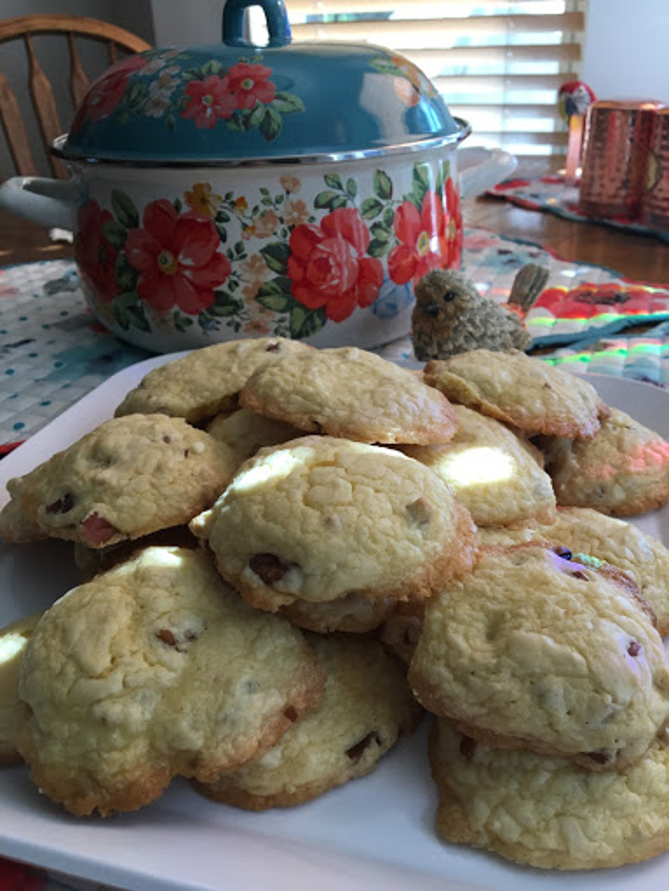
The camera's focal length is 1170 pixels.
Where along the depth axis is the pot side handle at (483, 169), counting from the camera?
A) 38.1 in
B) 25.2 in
B) 25.2 in

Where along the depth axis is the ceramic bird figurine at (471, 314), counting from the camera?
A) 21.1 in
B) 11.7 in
A) 21.1 in

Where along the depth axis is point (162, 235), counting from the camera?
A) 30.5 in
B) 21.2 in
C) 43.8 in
B) 21.2 in

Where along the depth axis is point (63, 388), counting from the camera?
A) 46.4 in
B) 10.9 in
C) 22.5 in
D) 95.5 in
C) 22.5 in

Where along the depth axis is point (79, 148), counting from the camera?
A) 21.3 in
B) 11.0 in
A) 21.3 in

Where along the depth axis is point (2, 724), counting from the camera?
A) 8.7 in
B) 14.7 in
B) 14.7 in

